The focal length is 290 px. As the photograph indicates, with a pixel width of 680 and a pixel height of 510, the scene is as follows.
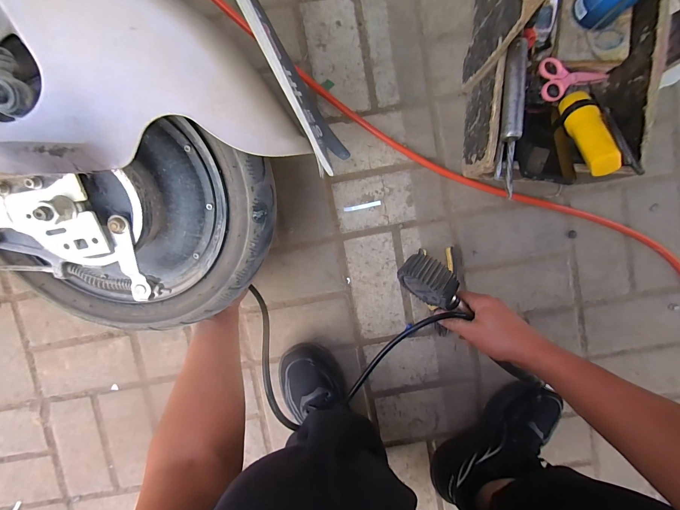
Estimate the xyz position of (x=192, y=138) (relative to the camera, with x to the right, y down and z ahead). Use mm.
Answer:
(-168, -133, 335)

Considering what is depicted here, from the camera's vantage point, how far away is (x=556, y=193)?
503 mm

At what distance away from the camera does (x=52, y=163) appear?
22.6 centimetres

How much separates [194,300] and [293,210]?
21.7 centimetres

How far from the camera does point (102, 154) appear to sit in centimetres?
26.3

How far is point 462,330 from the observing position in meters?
0.376

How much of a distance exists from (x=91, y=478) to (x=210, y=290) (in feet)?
1.705

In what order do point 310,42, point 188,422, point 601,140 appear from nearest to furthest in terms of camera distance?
1. point 188,422
2. point 601,140
3. point 310,42

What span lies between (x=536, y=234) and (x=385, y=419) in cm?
42.6

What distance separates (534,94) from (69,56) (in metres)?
0.578

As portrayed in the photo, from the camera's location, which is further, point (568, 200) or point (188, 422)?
point (568, 200)

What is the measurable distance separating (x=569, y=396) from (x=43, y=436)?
2.800 feet

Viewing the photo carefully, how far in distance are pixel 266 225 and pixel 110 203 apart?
0.514 feet

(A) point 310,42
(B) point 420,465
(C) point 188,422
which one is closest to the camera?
(C) point 188,422

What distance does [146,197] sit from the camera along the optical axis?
0.305 m

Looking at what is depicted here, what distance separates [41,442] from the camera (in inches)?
21.72

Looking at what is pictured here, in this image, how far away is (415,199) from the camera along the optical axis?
508 mm

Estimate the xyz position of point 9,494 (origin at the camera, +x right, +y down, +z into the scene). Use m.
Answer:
(-0.630, 0.456, 0.560)

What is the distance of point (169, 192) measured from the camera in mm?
336

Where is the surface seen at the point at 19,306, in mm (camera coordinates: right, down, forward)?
(-579, 93, 532)

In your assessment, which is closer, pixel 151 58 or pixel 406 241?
pixel 151 58

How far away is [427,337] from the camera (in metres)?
0.528

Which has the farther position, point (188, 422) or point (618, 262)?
point (618, 262)
